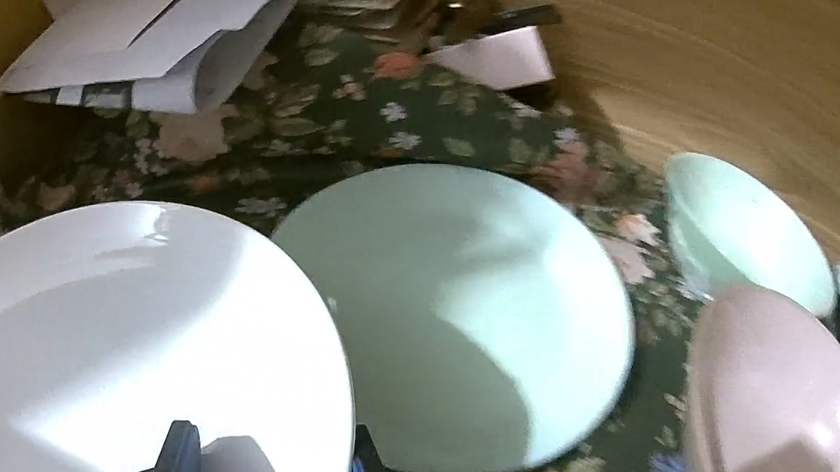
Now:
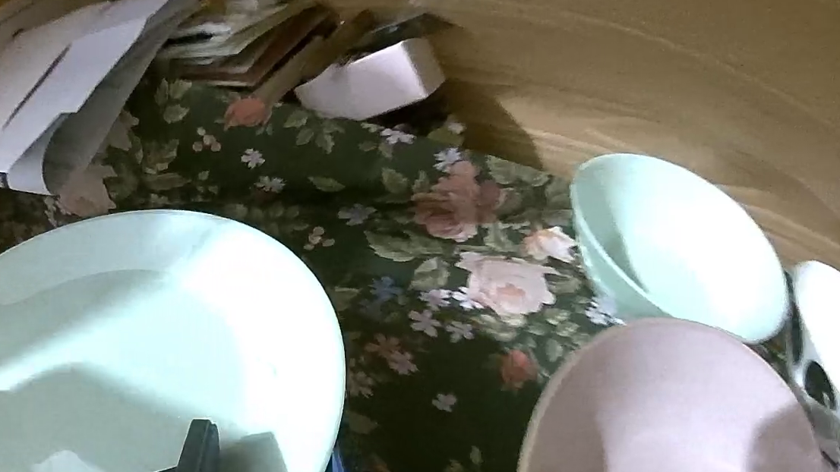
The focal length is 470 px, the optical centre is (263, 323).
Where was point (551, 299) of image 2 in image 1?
[651, 273]
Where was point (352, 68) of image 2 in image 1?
[485, 42]
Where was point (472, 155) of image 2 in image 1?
[585, 137]
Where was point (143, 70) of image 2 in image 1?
[287, 11]
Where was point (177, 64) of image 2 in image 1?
[322, 12]
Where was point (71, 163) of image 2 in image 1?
[211, 88]
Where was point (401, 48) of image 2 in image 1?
[531, 32]
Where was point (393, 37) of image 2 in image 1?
[514, 22]
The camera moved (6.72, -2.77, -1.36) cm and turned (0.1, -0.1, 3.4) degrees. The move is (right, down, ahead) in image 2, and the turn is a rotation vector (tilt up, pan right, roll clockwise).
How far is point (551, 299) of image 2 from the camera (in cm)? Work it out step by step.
Match in image 1: (651, 273)
Lens distortion: too large to triangulate
Depth ≈ 21.2 cm
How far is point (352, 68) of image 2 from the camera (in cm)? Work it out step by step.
Match in image 1: (485, 42)
Lens distortion: too large to triangulate
Depth ≈ 21.9 cm
